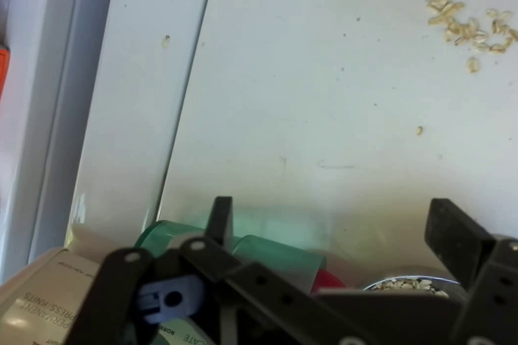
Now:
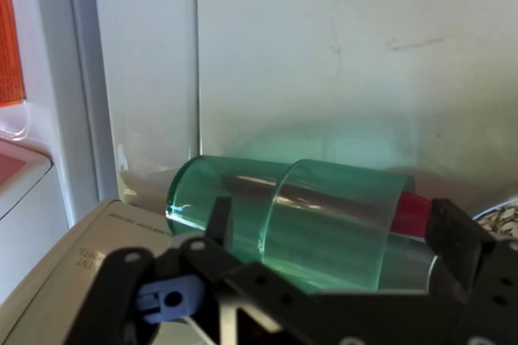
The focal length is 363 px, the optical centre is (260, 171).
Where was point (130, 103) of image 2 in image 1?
[102, 165]
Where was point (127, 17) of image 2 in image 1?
[119, 98]
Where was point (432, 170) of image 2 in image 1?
[339, 254]
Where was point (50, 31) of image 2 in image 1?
[37, 91]
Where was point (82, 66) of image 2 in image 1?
[54, 123]
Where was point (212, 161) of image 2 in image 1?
[173, 226]
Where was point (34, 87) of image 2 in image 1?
[3, 134]
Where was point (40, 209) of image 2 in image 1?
out of view
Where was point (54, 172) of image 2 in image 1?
out of view
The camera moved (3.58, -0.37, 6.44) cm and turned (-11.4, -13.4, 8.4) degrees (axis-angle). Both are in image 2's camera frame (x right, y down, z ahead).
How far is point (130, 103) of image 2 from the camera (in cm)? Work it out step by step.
In image 1: (102, 165)
Lens distortion: small
Corrected for the turn = (102, 165) rotated by (11.4, 13.4, -8.4) degrees = (189, 111)
Shift in x = 189 - 130 = 59 px
Pixels from centre = 189 - 260 = -71 px
Depth = (focal length * move right - pixels from centre * move ahead) / shift = (363 * 3.58 - (-71) * 6.44) / 59 = (1299.54 - (-457.24)) / 59 = 1756.78 / 59 = 29.8 cm
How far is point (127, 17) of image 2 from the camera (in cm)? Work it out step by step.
In image 1: (119, 98)
Lens distortion: small
Corrected for the turn = (119, 98) rotated by (11.4, 13.4, -8.4) degrees = (191, 42)
Shift in x = 191 - 127 = 64 px
Pixels from centre = 191 - 260 = -69 px
Depth = (focal length * move right - pixels from centre * move ahead) / shift = (363 * 3.58 - (-69) * 6.44) / 64 = (1299.54 - (-444.36)) / 64 = 1743.9 / 64 = 27.2 cm
